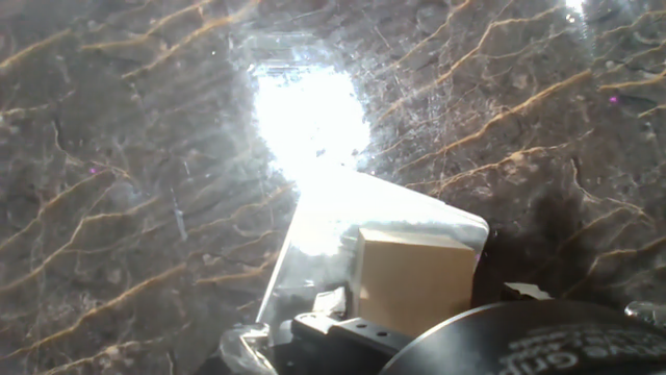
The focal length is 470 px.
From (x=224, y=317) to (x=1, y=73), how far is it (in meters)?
0.19

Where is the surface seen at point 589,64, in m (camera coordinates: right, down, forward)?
(0.144, -0.073, 0.274)

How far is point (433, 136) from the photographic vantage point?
0.895 ft

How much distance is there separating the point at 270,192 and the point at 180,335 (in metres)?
0.10

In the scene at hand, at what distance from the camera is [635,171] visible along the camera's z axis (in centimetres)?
27.5

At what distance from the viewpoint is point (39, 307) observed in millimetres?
269

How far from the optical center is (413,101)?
0.27 metres

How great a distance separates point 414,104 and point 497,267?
10.6 centimetres

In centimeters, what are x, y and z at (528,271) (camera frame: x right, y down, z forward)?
(10.9, 4.7, 27.4)

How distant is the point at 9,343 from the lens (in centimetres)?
26.9

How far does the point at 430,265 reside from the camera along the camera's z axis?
0.21 meters

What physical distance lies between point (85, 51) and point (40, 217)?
97 millimetres

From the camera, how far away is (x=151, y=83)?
0.881ft

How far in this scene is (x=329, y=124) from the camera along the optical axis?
0.890ft

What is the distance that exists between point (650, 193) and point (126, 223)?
11.94 inches

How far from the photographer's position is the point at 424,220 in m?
0.26

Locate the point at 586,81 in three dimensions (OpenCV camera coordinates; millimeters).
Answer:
(143, -63, 274)

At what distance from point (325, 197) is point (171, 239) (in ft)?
0.30
